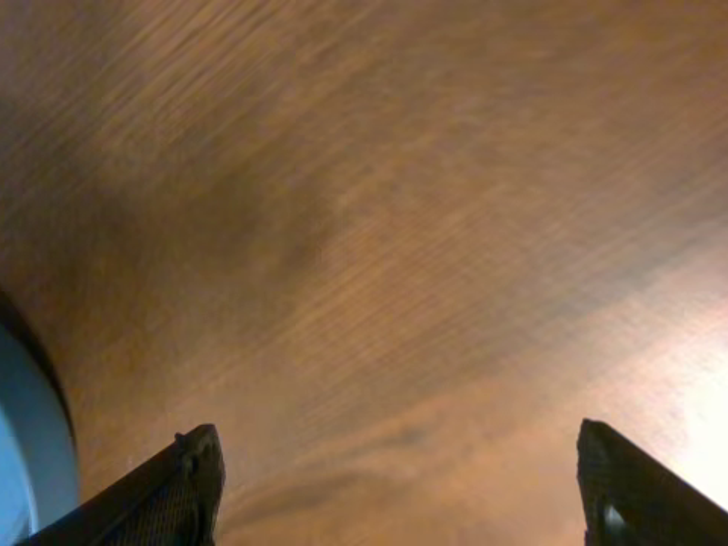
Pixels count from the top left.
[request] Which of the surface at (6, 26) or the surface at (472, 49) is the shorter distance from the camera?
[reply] The surface at (472, 49)
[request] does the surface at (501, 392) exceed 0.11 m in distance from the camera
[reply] Yes
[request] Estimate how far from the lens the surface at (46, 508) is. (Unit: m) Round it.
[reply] 0.19 m
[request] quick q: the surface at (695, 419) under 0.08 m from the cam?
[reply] No
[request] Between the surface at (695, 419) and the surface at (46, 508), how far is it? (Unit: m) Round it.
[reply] 0.25 m
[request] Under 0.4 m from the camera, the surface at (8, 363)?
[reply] Yes
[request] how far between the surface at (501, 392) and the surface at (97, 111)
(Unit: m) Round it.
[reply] 0.20 m
